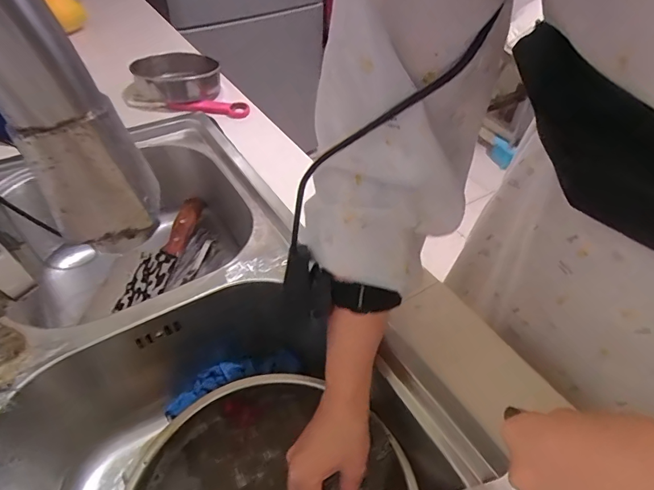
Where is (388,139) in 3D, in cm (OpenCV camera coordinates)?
(4.3, -7.3, 28.9)

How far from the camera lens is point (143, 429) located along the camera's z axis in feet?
1.618

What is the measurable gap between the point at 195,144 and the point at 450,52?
0.506m

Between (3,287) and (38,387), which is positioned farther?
(38,387)

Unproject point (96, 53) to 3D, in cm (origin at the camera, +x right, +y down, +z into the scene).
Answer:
(-53.1, -44.1, 95.8)

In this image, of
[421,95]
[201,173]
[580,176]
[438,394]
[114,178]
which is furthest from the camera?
[201,173]

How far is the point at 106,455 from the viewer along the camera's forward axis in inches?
18.23

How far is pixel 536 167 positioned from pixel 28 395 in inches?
20.64

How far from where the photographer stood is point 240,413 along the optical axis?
468 mm

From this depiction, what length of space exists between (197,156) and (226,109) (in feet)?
0.303

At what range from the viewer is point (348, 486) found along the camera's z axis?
369 millimetres

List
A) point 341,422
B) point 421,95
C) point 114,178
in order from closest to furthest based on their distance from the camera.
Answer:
point 114,178 < point 421,95 < point 341,422

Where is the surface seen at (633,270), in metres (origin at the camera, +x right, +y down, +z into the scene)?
(0.231, 0.019, 0.313)

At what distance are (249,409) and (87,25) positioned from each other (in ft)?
2.888

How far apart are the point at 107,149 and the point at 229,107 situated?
61.8 cm

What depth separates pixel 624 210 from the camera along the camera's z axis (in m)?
0.299

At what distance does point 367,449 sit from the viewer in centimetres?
36.6

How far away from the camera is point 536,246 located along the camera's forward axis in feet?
1.290

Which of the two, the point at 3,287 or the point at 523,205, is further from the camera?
the point at 523,205

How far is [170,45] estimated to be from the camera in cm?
110.5

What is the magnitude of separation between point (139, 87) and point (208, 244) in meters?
0.279

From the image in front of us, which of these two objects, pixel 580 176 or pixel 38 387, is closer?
pixel 580 176

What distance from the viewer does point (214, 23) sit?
1.195m
